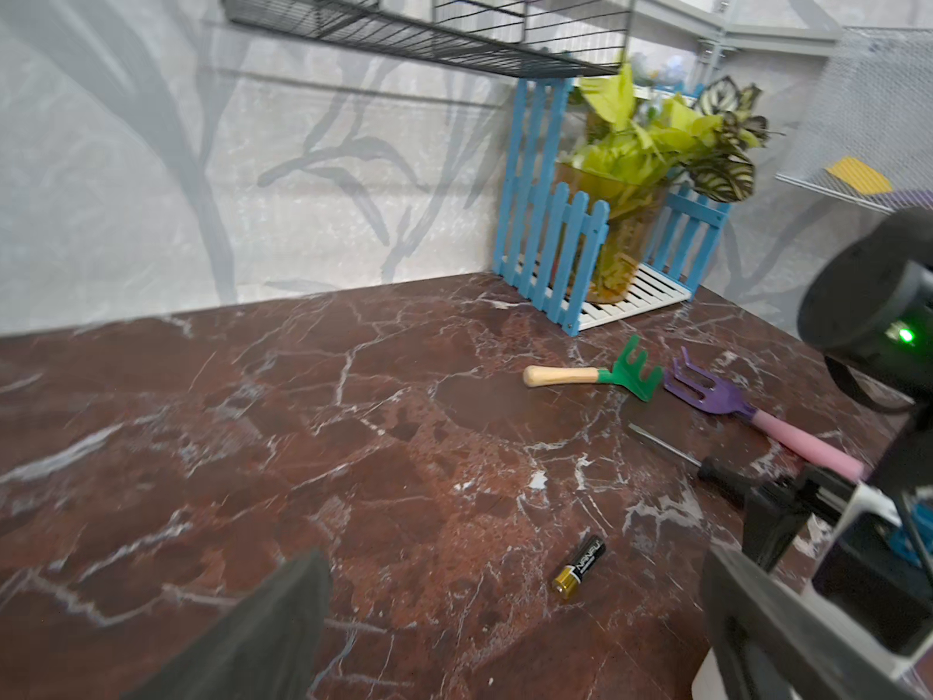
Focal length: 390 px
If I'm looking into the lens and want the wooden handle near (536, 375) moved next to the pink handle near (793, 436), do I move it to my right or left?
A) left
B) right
A)
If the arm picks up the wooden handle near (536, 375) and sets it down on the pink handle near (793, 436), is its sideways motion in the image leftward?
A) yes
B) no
B)
